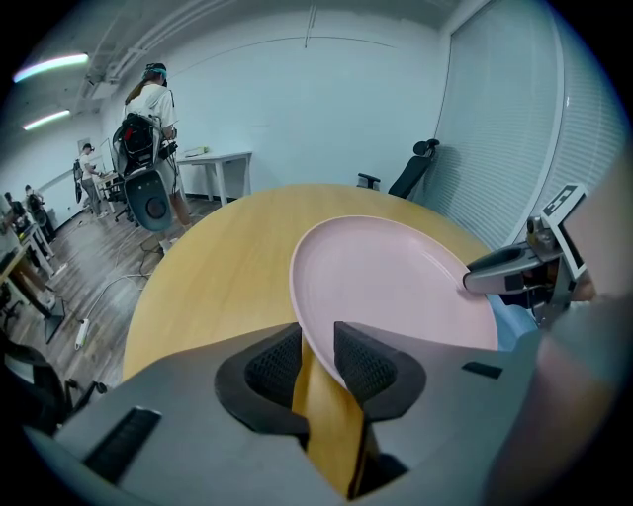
Q1. For this image, is the camera closer to point (x=386, y=213) or not, when compared with point (x=410, y=129)? Return JSON.
A1. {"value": true}

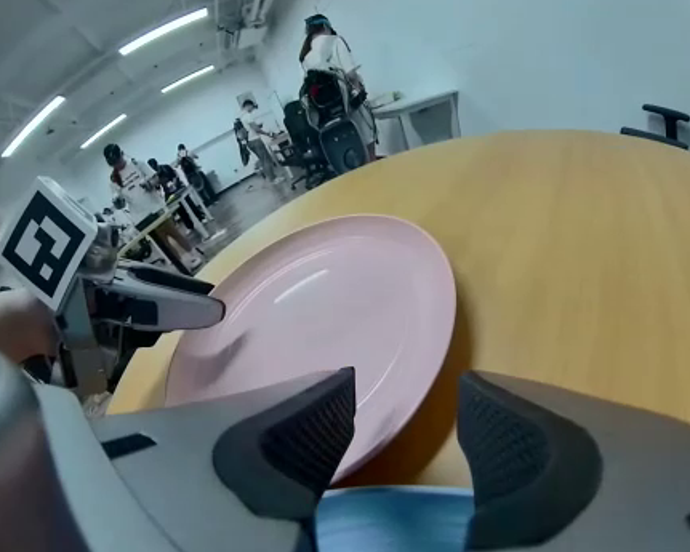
Q2. For this image, is the camera closer to point (x=508, y=125) or not, when compared with point (x=383, y=461)? Return JSON.
A2. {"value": false}

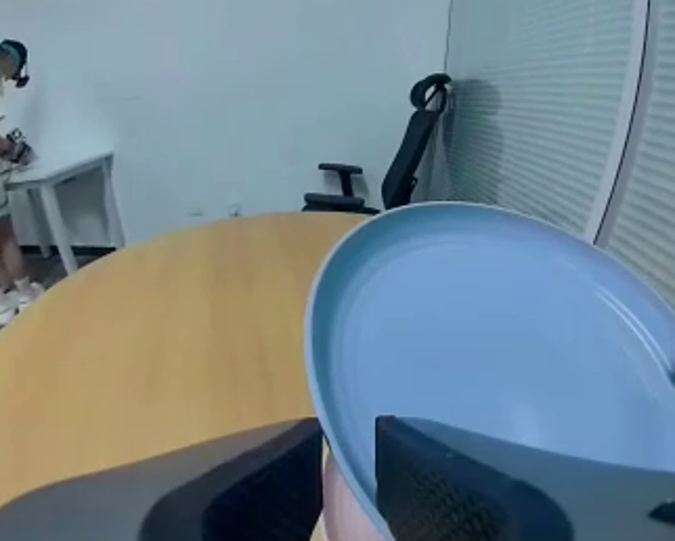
Q3. For this image, is the camera closer to point (x=275, y=103) or not, when compared with point (x=59, y=317)? Return JSON.
A3. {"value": false}

